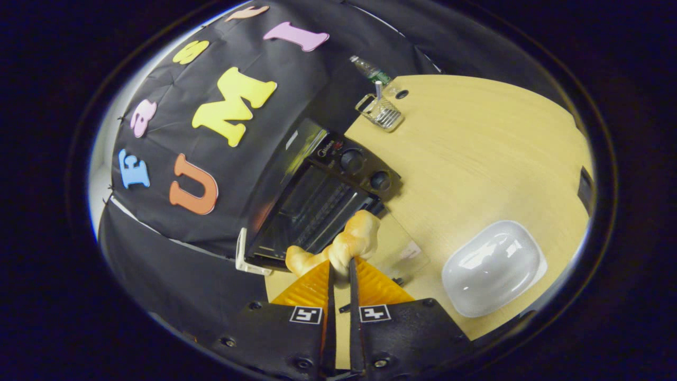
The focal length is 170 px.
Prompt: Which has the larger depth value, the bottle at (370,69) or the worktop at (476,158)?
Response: the bottle

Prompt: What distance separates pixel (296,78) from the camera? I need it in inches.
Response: 22 inches

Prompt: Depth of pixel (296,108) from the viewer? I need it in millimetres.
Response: 641 millimetres

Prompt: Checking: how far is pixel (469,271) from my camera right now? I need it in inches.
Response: 6 inches

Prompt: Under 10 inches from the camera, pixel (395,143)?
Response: no

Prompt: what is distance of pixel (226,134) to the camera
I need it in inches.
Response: 24 inches

